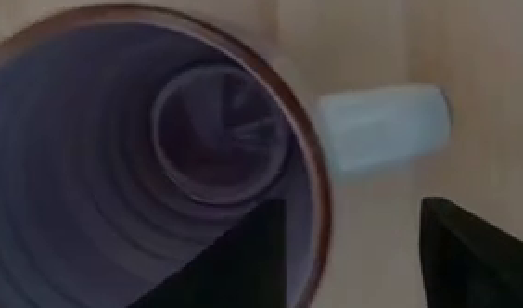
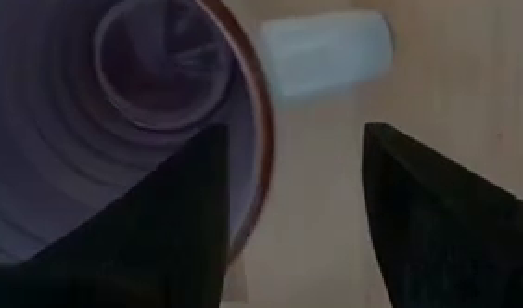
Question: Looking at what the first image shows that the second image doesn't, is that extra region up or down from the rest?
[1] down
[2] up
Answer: 2

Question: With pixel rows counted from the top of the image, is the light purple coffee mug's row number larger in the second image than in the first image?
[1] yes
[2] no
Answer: 2

